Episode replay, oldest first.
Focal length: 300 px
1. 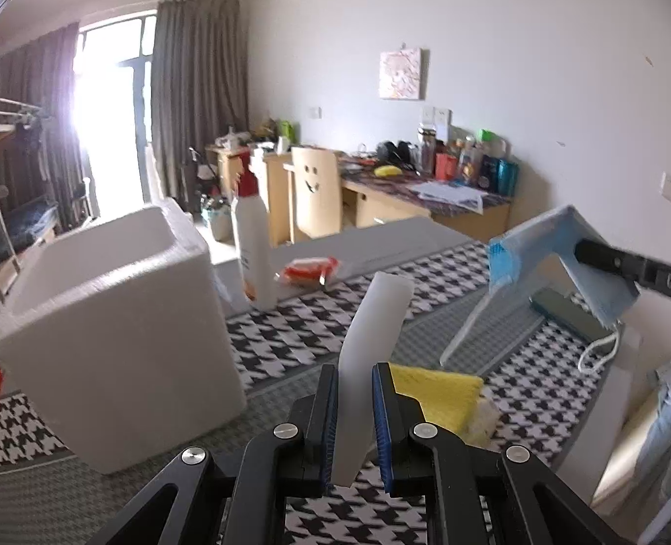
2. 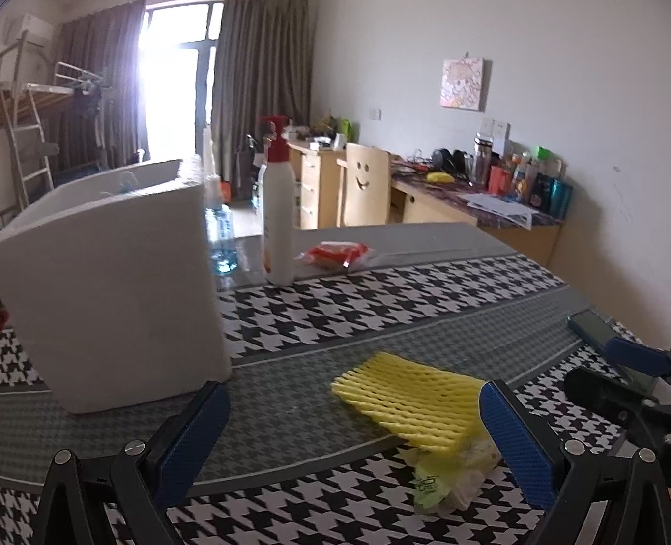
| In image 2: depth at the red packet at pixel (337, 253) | 0.399 m |
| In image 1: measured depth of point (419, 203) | 0.828 m |
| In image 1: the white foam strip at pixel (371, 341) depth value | 0.123 m |
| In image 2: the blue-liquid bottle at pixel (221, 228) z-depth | 0.359 m |
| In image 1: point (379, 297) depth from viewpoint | 0.138 m |
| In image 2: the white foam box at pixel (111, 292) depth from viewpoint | 0.148 m |
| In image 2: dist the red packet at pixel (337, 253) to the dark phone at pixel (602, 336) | 0.382 m |
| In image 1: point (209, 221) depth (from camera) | 2.346 m |
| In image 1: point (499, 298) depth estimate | 0.409 m |
